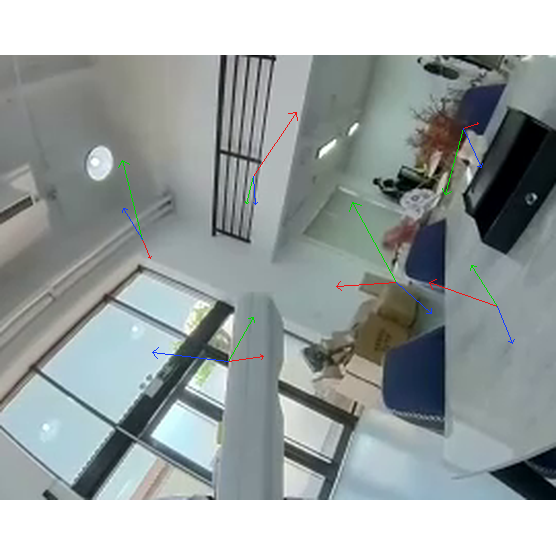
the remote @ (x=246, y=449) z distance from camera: 0.09m.
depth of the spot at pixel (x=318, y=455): 3.37m.
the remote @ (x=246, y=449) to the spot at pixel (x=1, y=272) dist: 5.04m.
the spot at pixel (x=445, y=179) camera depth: 2.79m.
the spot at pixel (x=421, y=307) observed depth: 3.70m.
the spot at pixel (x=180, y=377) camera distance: 3.74m.
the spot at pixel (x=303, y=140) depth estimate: 4.43m.
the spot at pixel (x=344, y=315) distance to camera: 4.61m.
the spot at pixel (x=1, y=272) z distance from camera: 3.41m.
